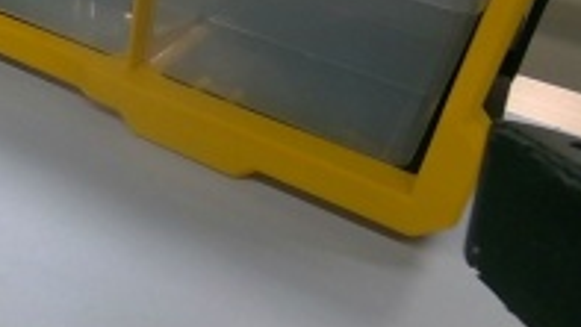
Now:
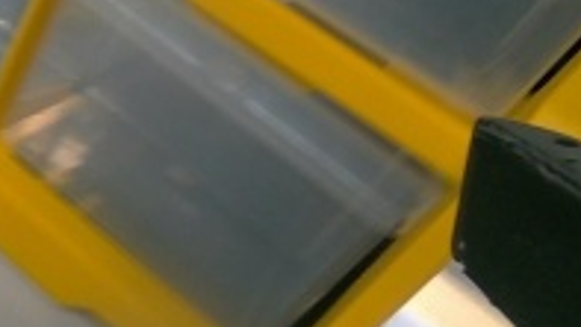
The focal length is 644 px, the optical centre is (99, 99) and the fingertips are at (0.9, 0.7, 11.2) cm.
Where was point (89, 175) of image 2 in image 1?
[230, 75]
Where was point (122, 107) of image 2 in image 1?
[241, 25]
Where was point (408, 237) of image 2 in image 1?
[489, 10]
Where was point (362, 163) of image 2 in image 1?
out of view
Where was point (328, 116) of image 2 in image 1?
out of view
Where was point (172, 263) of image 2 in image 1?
[315, 118]
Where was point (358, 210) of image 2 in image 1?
[443, 6]
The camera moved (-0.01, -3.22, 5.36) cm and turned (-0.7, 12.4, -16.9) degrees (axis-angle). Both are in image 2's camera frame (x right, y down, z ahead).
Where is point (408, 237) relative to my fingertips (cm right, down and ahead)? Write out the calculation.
Match in image 1: (489, 10)
Lens distortion: small
Corrected for the turn = (489, 10) rotated by (0.7, -12.4, 16.9) degrees = (329, 98)
Shift in y = 98 - 237 = -139 px
Pixels from centre = 98 - 99 = -1 px
Depth = (focal length × move down - pixels from centre × move ahead) / shift = (644 × (-3.22) - (-1) × 5.36) / (-139) = (-2073.68 - (-5.36)) / (-139) = -2068.32 / (-139) = 14.9 cm
Right of the camera = (x - centre x) × depth / focal length = (408 - 99) × 14.9 / 644 = 7.1 cm
Down from the camera = (y - centre y) × depth / focal length = (237 - 99) × 14.9 / 644 = 3.2 cm
From the fingertips = (right, down, depth) - fingertips = (7.1, 3.2, 14.9) - (0.9, 0.7, 11.2) = (6.2, 2.5, 3.7) cm
Between the fingers? no
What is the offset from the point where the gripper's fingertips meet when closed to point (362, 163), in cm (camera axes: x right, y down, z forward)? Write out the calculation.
Match in image 1: out of view, so can't triangulate
Depth by eye ≈ 15.5 cm
Right of the camera = (x - centre x) × depth / focal length = (362 - 99) × 15.5 / 644 = 6.3 cm
Down from the camera = (y - centre y) × depth / focal length = (163 - 99) × 15.5 / 644 = 1.5 cm
From the fingertips = (right, down, depth) - fingertips = (6.3, 1.5, 15.5) - (0.9, 0.7, 11.2) = (5.4, 0.8, 4.3) cm
Between the fingers? no
